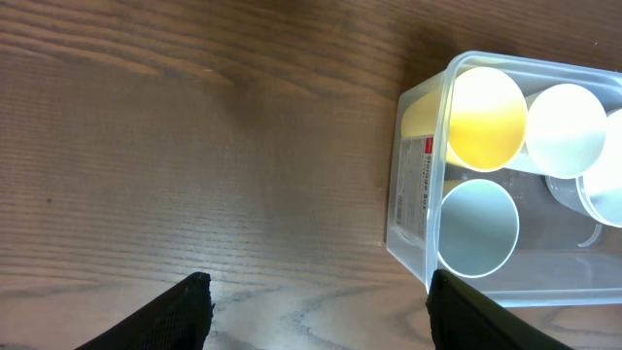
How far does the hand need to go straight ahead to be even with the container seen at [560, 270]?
19.0 cm from the fingertips.
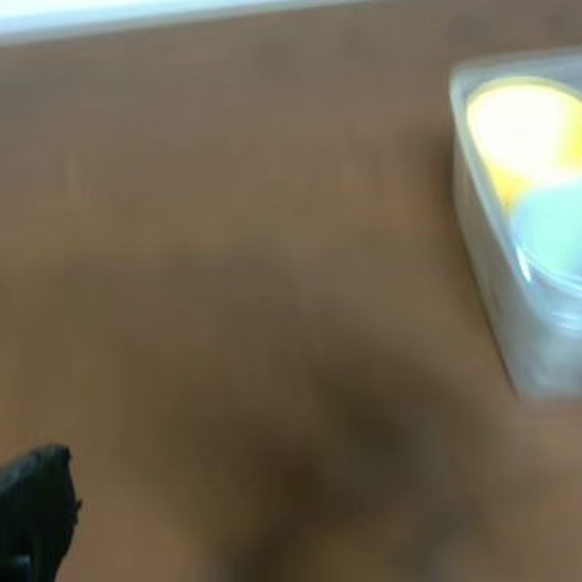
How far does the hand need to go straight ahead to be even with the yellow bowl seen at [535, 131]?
28.1 cm from the fingertips.
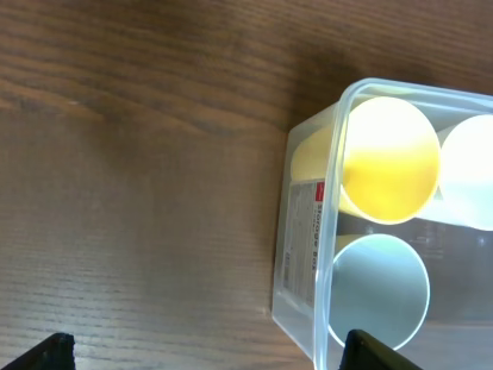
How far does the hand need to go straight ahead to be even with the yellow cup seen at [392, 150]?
18.9 cm from the fingertips.
